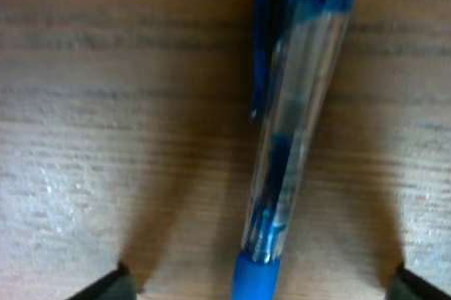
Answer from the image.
Q1. Work out how far left or right the blue pen is from the claw.
A1. right by 0.007 m

Q2. Vertical offset of the blue pen w.r.t. gripper axis, tool frame.
A2. up by 0.072 m

